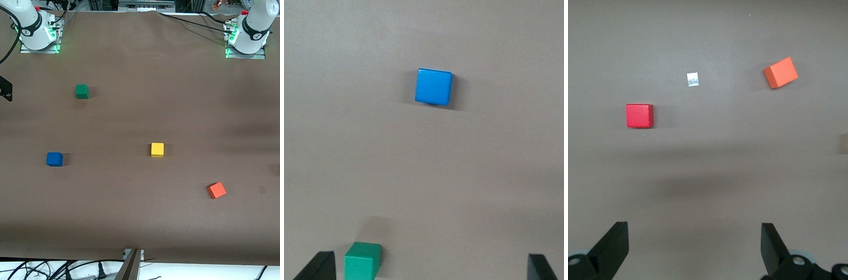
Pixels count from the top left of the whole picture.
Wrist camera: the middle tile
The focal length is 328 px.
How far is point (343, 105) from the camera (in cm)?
54.5
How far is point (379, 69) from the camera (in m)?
0.53
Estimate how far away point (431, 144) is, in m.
0.55
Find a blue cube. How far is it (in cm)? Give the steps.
Position in the image: (434, 86)
Edges: (416, 84), (452, 89)
Span in the image = sqrt((452 - 416)^2 + (89 - 84)^2) = 36 px
Actual span: about 5.4 cm
Depth = focal length * actual span / span in the image = 328 * 5.4 / 36 = 49.2 cm
